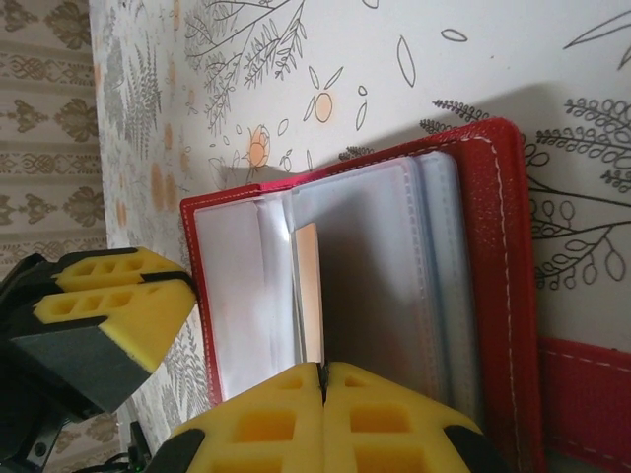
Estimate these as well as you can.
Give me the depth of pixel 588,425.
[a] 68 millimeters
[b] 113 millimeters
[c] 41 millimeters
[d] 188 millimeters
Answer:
[a]
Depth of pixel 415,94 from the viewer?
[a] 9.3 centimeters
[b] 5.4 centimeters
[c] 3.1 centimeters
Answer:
[a]
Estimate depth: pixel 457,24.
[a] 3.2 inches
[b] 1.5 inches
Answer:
[a]
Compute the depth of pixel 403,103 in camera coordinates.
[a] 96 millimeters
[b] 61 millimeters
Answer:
[a]
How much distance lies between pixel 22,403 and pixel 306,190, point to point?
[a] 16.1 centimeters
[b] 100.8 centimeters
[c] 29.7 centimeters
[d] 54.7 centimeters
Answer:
[a]
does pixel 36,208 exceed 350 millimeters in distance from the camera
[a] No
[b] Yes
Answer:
[b]
